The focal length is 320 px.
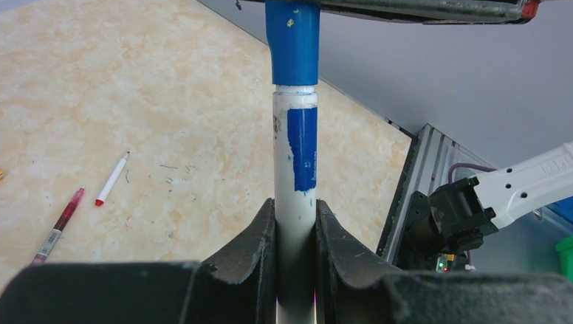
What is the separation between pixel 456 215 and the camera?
0.412 m

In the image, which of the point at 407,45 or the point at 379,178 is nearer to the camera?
the point at 379,178

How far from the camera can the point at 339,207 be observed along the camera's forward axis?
519 millimetres

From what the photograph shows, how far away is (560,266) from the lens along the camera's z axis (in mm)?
602

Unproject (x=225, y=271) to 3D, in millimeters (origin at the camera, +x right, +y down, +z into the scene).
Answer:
(-14, 25, 73)

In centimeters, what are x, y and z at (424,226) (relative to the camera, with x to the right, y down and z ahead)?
(21.4, 9.9, 48.3)

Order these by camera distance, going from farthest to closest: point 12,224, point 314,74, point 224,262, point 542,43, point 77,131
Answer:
point 542,43, point 77,131, point 12,224, point 314,74, point 224,262

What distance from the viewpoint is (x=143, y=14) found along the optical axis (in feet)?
2.053

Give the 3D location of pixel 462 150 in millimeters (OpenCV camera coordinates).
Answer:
(402, -25, 712)

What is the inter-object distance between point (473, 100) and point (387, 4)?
2.175 feet

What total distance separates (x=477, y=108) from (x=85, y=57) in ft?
2.414

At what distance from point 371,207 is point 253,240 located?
474 millimetres

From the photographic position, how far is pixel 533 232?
0.638 metres

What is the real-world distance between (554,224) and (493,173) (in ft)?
1.447

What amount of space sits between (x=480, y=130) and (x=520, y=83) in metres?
0.124

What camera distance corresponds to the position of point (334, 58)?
2.387 feet

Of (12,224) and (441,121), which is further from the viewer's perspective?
(441,121)

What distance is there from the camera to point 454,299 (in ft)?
0.104

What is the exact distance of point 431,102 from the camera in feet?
2.257

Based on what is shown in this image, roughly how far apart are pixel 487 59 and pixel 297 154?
638 millimetres

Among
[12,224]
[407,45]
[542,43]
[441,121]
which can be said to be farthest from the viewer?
[441,121]

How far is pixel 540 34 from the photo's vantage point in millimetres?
523

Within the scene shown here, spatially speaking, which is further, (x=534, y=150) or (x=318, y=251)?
(x=534, y=150)
